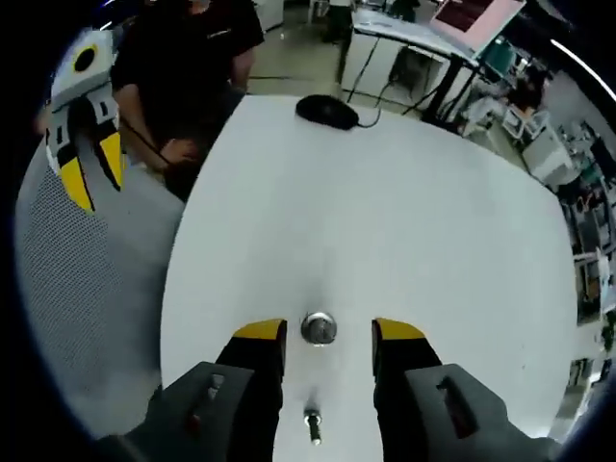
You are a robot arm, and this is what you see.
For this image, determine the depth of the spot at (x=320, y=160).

290 mm

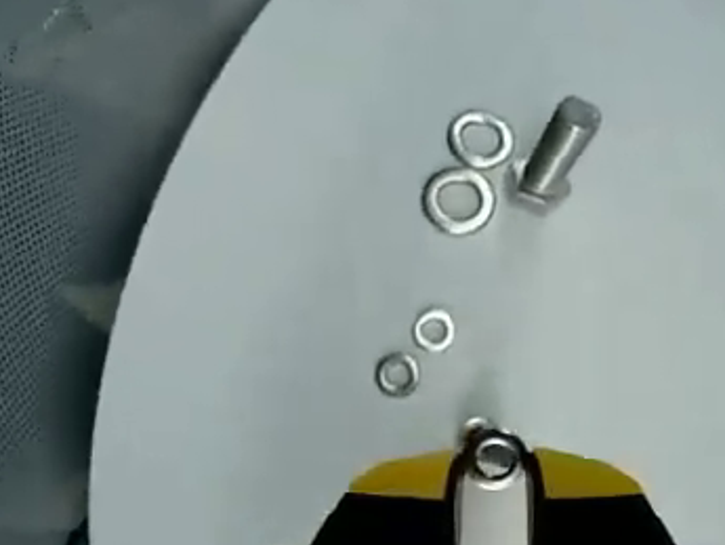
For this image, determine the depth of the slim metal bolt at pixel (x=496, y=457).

127 mm

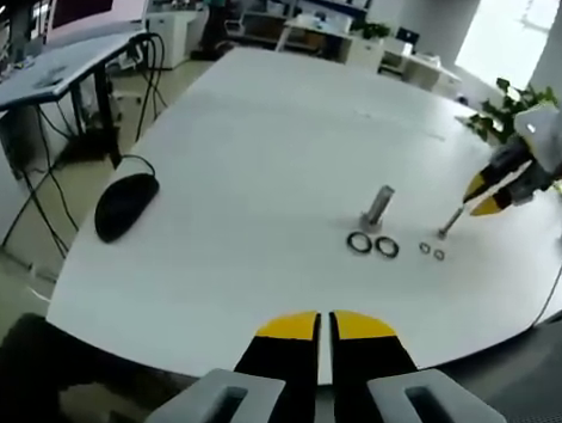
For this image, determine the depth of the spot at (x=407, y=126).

622 mm

